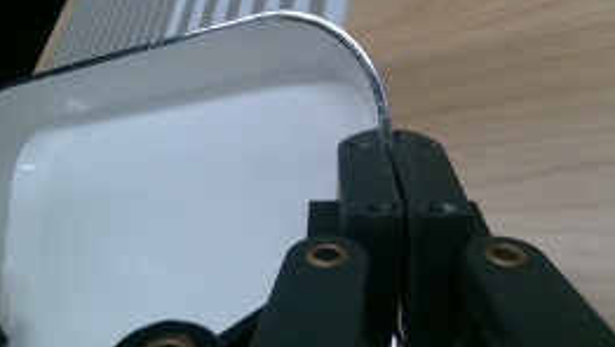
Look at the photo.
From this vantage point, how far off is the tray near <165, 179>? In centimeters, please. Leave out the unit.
16.7

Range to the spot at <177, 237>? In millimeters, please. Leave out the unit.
158

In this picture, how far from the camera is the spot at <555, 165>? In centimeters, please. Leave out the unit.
17.5

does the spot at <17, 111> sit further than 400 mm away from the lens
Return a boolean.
false

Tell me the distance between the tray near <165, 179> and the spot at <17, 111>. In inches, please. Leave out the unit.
2.2

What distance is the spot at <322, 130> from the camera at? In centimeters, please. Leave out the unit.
14.0

